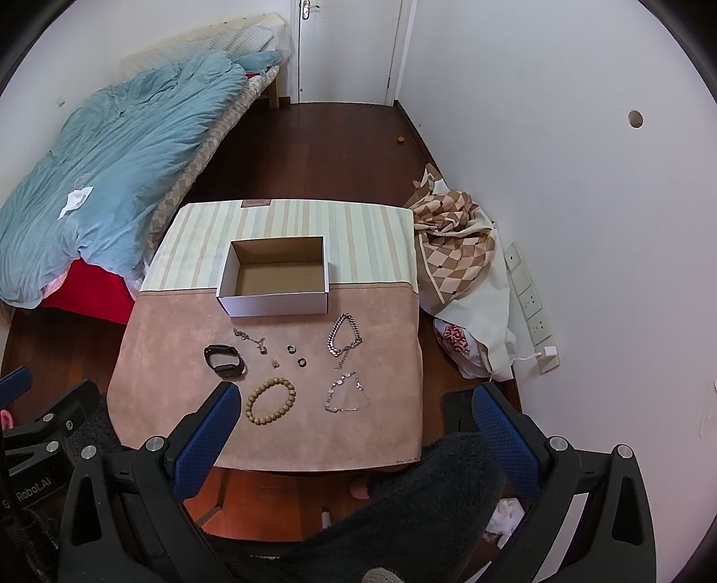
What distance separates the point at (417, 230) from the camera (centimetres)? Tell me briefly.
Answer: Maybe 92.7cm.
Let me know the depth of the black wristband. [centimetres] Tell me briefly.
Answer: About 42.0cm.
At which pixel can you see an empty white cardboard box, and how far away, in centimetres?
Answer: (276, 278), 50.4cm
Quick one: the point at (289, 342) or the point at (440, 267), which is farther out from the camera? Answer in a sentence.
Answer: The point at (440, 267) is more distant.
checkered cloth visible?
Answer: yes
